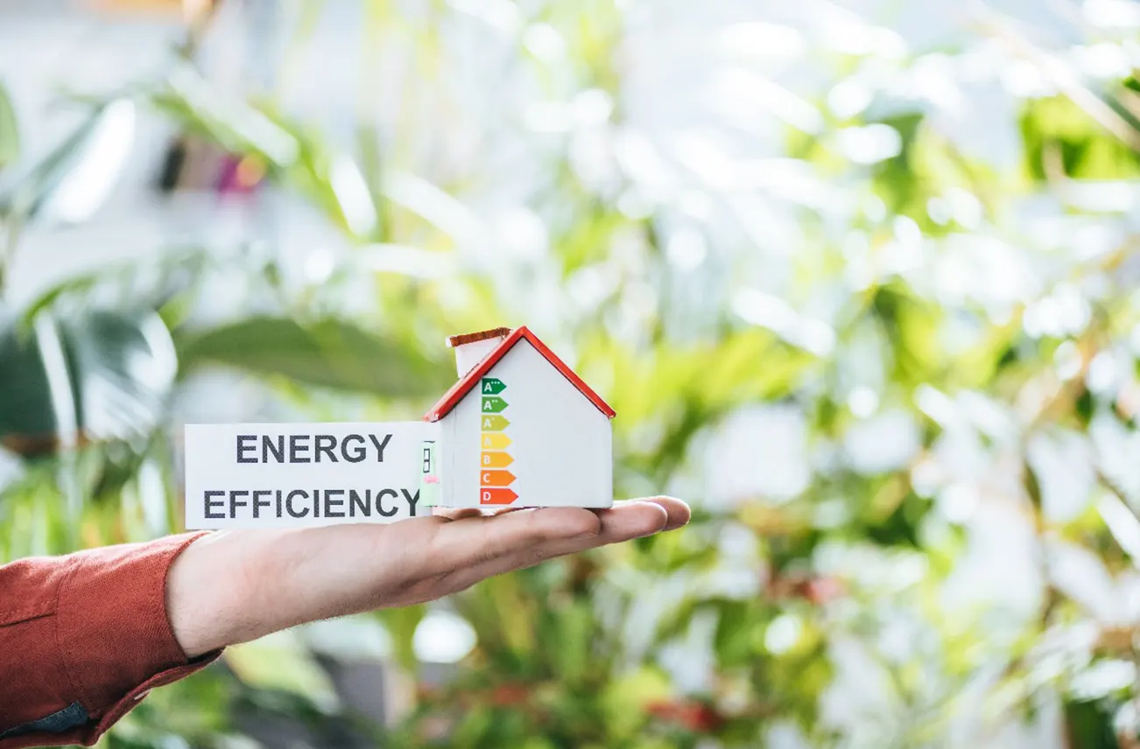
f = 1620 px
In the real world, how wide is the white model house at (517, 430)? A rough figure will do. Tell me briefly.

About 0.07m, judging by the image.

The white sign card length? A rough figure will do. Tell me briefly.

It's about 0.10m long.

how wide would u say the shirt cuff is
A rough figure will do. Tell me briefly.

Roughly 0.08m.

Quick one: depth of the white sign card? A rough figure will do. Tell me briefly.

Looks like 0.71m.

